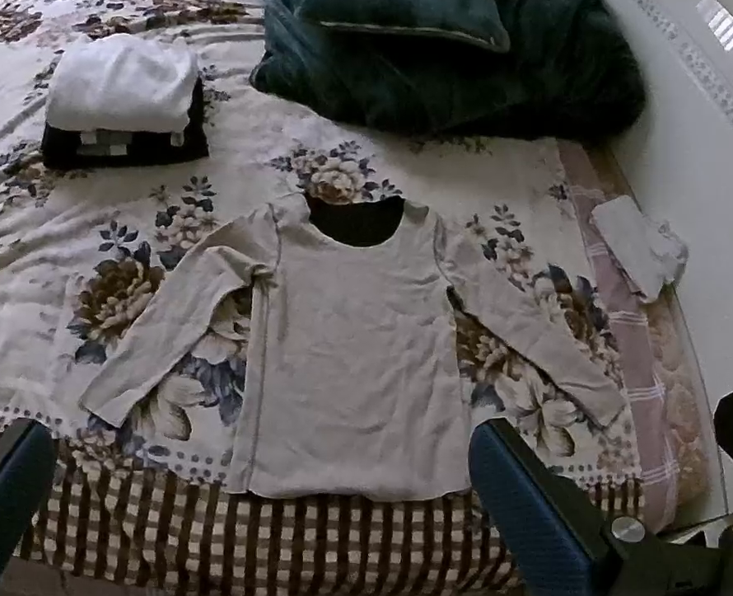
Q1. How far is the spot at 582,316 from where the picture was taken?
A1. 84.0 cm

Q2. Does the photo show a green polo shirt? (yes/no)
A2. no

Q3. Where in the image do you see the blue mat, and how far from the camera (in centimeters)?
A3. no blue mat in view

